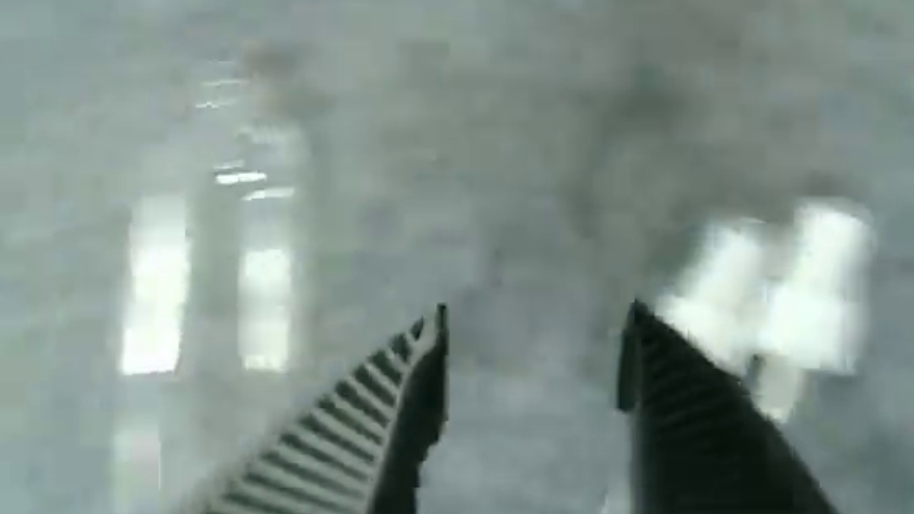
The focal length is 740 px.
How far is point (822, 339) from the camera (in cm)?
18.5
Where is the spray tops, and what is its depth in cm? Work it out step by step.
Position in the image: (777, 298)
Endpoints: (715, 221), (860, 352)
Size in pixels = √((860 - 715)² + (352 - 221)²) = 195 px
Actual size ≈ 4.7 cm
Depth = focal length × actual size / size in pixels = 740 × 4.7 / 195 = 17.8 cm
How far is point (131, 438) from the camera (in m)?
0.201
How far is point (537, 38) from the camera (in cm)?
24.2
